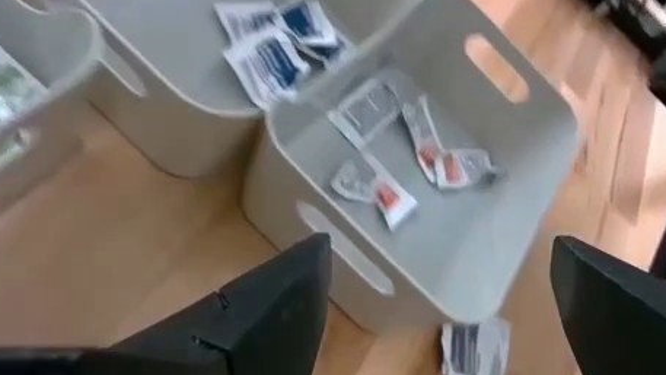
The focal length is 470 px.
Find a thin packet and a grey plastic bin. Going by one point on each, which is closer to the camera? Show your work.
Thin packet: pixel (416, 111), depth ~ 34.4 cm
Grey plastic bin: pixel (471, 256), depth ~ 30.4 cm
Compare the depths: 30.4 < 34.4
Closer to the camera: grey plastic bin
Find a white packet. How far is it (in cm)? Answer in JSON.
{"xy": [477, 343], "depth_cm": 30.0}
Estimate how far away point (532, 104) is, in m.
0.335
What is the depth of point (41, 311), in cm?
19.6
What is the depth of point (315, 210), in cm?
20.8
